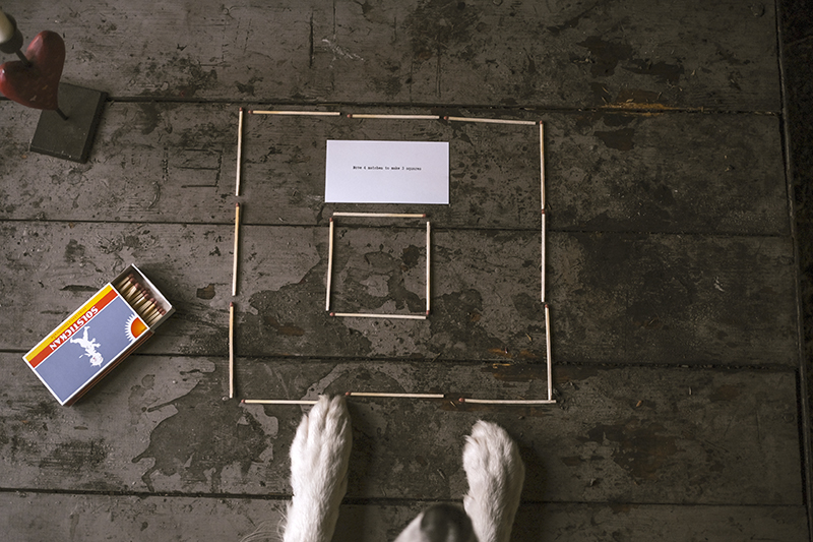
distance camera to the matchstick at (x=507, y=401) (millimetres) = 560
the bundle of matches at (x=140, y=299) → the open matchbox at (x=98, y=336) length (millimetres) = 49
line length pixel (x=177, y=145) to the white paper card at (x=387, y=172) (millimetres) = 210
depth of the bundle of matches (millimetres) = 556
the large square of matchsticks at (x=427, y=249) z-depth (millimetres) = 573
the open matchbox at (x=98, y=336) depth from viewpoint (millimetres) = 546
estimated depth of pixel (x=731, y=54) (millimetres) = 599
